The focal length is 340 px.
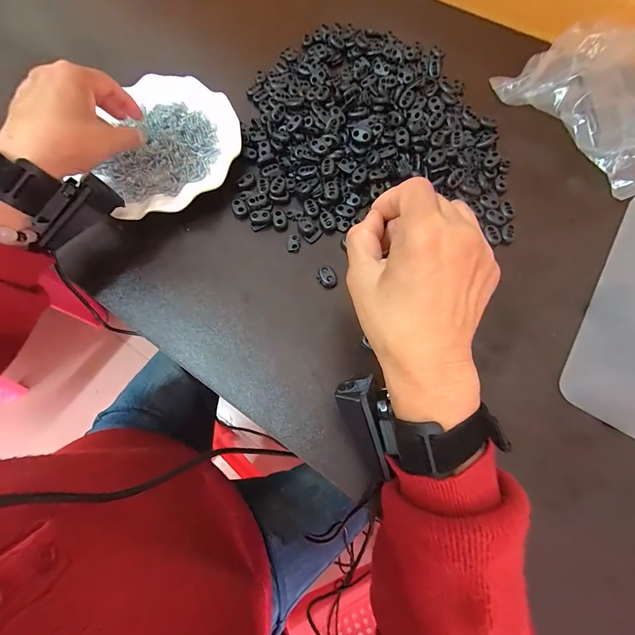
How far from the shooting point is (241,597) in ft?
0.92

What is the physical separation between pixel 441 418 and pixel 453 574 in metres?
0.09

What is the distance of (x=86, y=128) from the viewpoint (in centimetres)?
27.8

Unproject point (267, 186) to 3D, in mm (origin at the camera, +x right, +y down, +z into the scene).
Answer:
(-52, -136, 352)

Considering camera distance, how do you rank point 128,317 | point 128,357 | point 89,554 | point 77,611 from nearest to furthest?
point 77,611, point 89,554, point 128,317, point 128,357

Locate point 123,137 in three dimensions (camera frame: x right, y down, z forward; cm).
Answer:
(-17.6, -16.3, 30.9)

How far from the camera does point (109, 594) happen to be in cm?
19.1

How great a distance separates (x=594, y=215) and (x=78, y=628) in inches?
19.84

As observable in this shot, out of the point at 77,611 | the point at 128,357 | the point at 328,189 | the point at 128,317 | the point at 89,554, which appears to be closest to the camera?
the point at 77,611

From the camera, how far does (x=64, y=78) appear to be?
0.27 meters

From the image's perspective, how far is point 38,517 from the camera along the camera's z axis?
0.612 ft

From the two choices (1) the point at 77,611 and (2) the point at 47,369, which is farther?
(2) the point at 47,369

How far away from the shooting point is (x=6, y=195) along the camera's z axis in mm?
238

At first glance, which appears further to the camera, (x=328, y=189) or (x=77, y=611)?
(x=328, y=189)

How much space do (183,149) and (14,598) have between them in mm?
369

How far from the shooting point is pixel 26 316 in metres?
0.28

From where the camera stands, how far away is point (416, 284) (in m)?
0.17

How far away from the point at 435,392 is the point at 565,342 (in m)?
0.19

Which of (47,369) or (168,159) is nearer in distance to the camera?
(168,159)

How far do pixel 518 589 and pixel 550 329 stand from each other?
20.1cm

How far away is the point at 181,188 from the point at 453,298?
0.971ft

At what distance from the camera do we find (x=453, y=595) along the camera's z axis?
0.19 m

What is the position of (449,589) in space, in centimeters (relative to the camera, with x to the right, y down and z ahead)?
(7.4, 15.1, 18.9)
